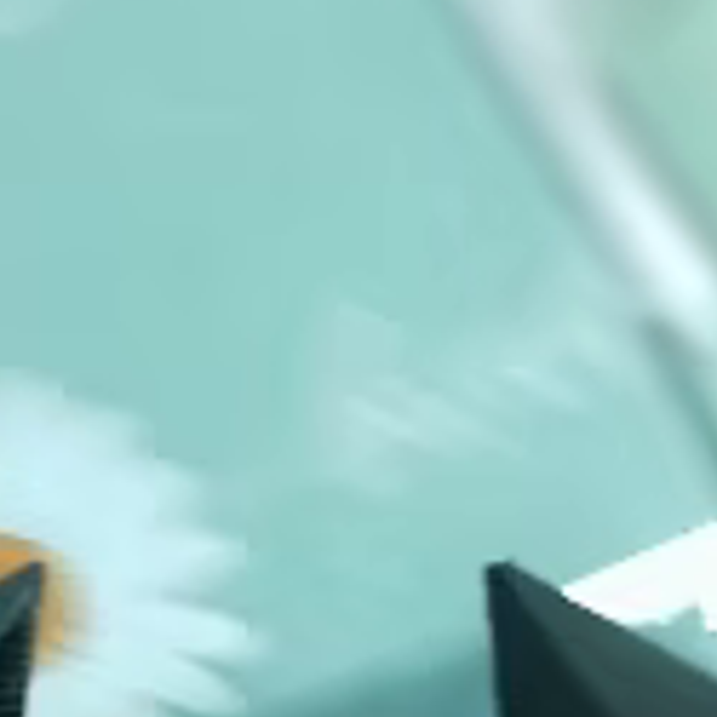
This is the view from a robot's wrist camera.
1. Range to point [14, 215]?
0.329m
2. Range to point [197, 696]?
0.377m
3. Range to point [37, 375]?
0.341m
4. Range to point [100, 157]?
0.329m
